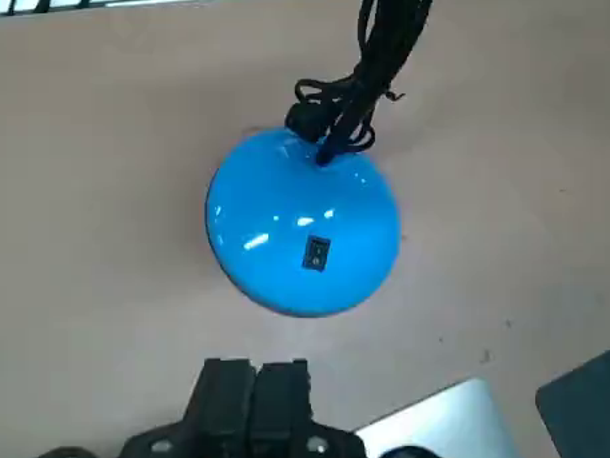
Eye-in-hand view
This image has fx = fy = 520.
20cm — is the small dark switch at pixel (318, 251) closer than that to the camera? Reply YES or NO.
NO
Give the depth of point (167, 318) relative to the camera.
31.6cm
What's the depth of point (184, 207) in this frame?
34.4cm
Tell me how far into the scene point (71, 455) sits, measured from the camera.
9.6cm
